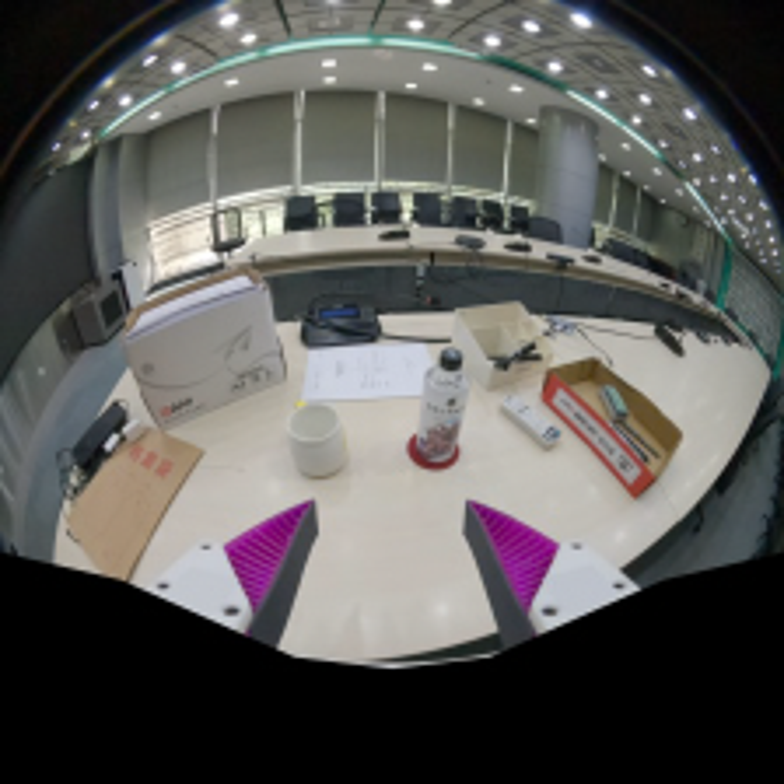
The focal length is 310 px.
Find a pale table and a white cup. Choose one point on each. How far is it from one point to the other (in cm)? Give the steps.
Pale table: pixel (386, 561), depth ≈ 35.9 cm
White cup: pixel (320, 442), depth ≈ 41.4 cm
Offset in the image plane ≈ 17.9 cm
Depth offset = 41.4 - 35.9 = 5.5 cm
Distance = √(offset in the image plane² + depth offset²) = √(17.9² + 5.5²) = 18.7 cm
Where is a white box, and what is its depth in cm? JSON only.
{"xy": [204, 355], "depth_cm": 48.9}
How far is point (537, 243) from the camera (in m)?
2.46
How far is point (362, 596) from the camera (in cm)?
31.7
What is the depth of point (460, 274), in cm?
224.2
